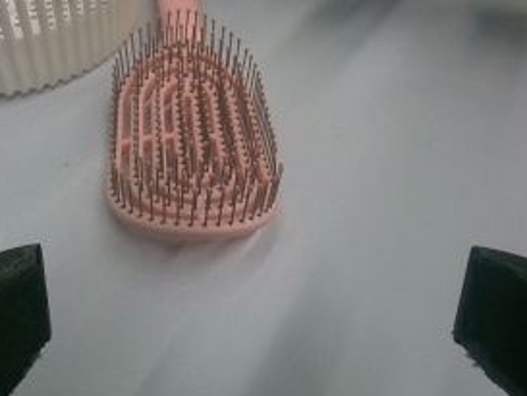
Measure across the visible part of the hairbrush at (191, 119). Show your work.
Physical span ≈ 7.6 cm
Endpoints: (110, 115), (270, 124)
Span in the image = √((270 − 110)² + (124 − 115)²) = 160 px
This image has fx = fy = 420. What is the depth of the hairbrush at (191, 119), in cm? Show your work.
Distance = focal length × physical span ÷ span in the image = 420 × 7.6 ÷ 160 = 19.9 cm
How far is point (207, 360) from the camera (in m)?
0.144
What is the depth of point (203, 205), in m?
0.163
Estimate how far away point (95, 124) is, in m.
0.206
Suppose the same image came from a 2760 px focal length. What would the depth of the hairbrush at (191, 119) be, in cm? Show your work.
Distance = focal length × physical span ÷ span in the image = 2760 × 7.6 ÷ 160 = 131.1 cm
